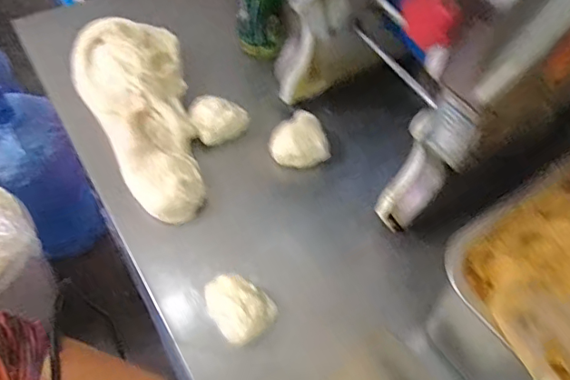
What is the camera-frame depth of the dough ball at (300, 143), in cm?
68.3
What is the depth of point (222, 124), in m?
0.668
